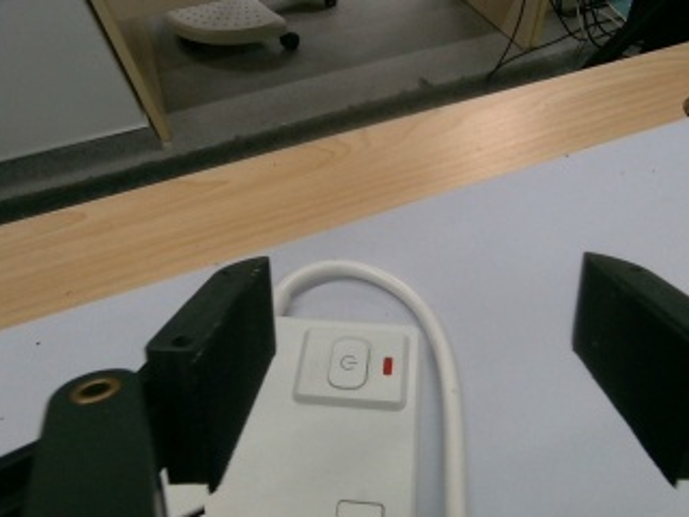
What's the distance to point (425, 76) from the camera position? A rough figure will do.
about 143 cm
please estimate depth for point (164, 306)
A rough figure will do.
about 22 cm
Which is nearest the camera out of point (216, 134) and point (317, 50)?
point (216, 134)
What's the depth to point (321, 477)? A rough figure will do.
about 15 cm
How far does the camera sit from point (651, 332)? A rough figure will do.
about 7 cm
